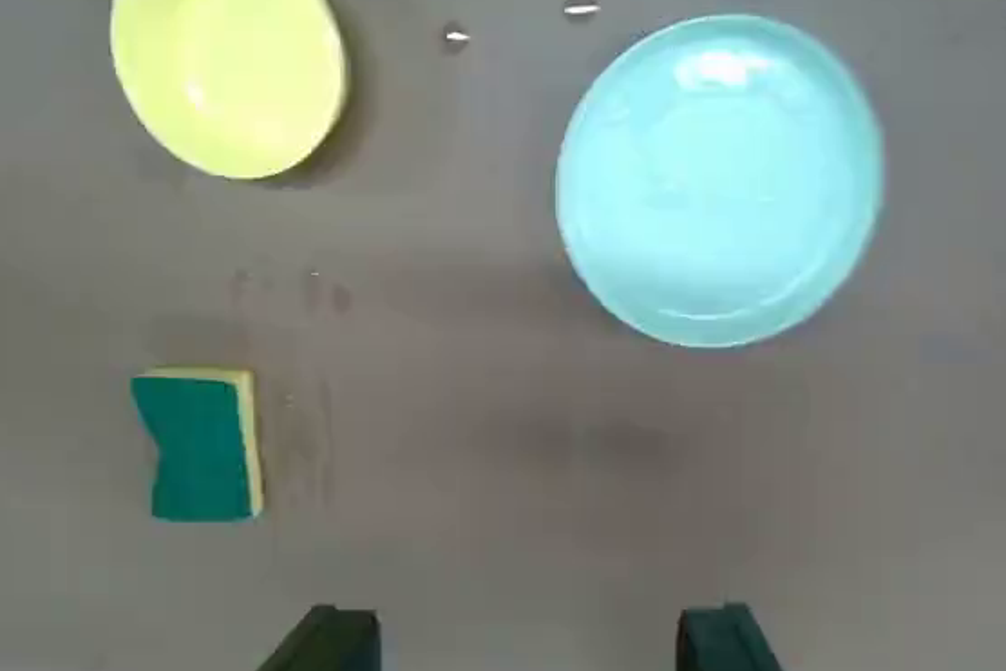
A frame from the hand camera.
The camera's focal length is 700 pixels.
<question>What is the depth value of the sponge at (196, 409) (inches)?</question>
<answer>17.5in</answer>
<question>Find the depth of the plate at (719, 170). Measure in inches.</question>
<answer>16.2in</answer>
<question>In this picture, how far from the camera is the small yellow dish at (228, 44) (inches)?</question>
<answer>15.4in</answer>
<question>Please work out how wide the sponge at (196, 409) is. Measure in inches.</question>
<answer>2.4in</answer>
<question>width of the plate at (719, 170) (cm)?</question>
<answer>18.5cm</answer>
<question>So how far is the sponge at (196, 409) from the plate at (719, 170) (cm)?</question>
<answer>35.8cm</answer>
